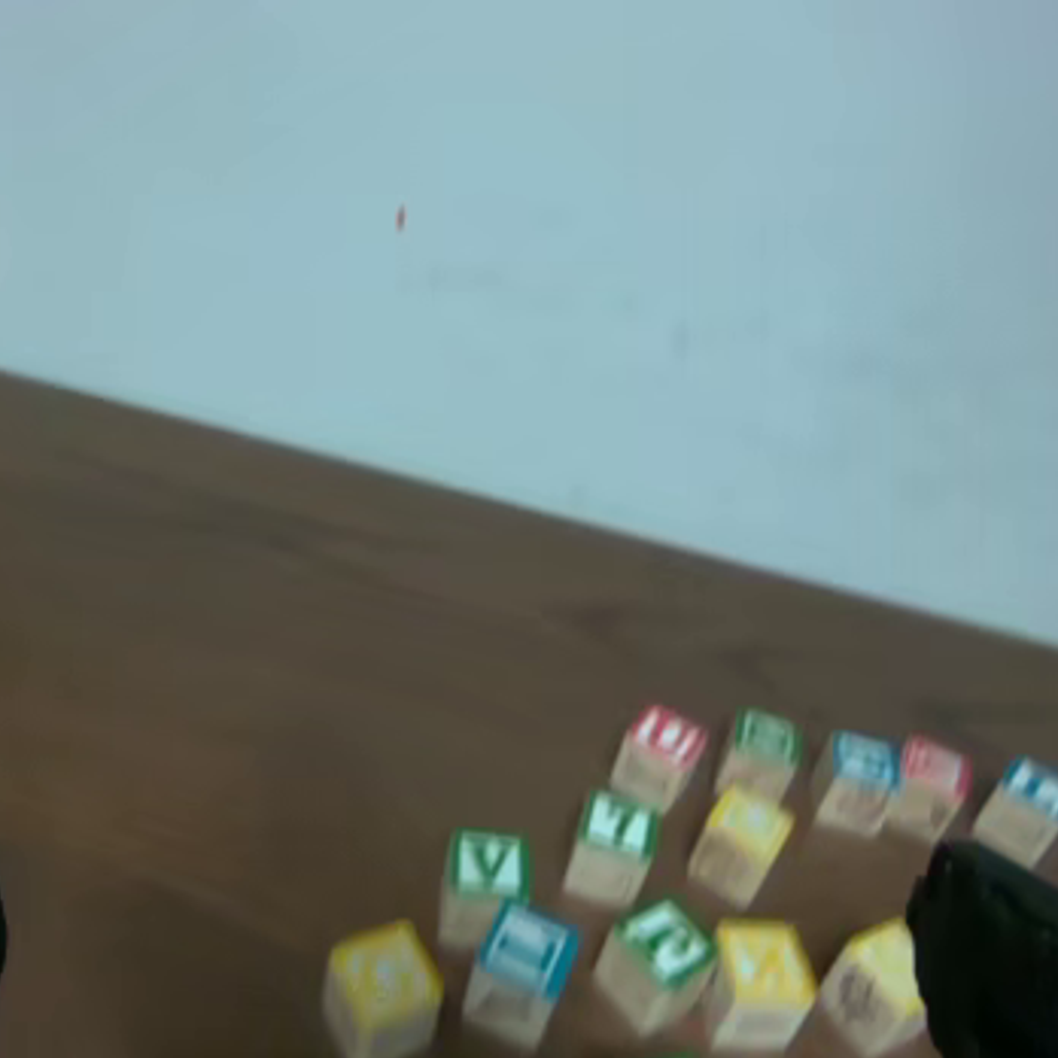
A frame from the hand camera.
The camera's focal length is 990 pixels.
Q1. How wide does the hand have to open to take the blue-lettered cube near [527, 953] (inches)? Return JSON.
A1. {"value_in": 1.2}

